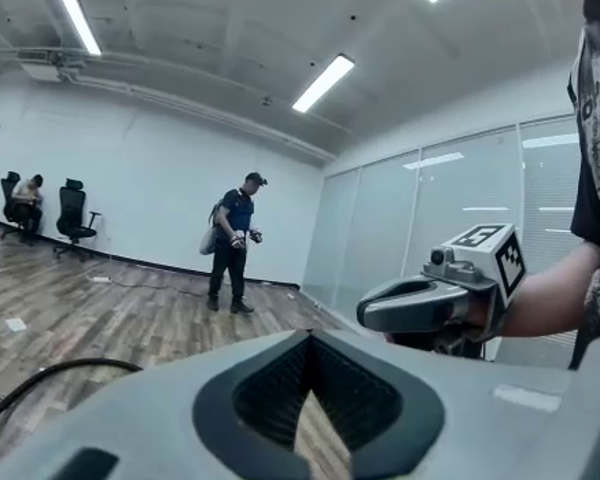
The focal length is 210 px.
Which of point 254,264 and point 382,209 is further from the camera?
point 254,264

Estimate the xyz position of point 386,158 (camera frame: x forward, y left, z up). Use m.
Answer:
(2.655, -1.206, 1.139)

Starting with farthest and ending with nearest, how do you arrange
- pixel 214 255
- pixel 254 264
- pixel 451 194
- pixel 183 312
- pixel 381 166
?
pixel 254 264
pixel 381 166
pixel 214 255
pixel 183 312
pixel 451 194

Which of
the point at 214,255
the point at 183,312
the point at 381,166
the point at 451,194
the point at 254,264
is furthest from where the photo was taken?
the point at 254,264

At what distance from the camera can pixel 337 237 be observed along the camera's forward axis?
11.127ft

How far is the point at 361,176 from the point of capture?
10.172 feet

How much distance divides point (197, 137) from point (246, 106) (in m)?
1.067

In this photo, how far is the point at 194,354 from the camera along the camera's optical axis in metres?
1.367

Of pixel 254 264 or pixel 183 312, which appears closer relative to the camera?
pixel 183 312

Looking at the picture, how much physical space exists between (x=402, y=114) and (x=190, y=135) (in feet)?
11.432

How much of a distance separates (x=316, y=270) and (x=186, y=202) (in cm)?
259.2

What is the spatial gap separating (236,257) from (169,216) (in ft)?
5.765

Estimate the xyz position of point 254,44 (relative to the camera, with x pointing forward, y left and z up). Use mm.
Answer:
(2393, 710, 2953)

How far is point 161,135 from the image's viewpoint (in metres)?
3.007

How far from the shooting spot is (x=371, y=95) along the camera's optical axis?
3008 mm

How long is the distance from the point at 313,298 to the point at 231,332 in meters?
2.000

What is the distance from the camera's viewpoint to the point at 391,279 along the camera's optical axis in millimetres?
2264

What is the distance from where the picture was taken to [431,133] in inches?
78.95

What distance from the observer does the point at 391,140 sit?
258.5cm

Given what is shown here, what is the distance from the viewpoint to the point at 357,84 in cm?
284.2

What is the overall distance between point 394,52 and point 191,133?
3.480 meters

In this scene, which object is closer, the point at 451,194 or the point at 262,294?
the point at 451,194

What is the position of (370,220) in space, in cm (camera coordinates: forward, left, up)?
(277.3, -96.5, 27.2)
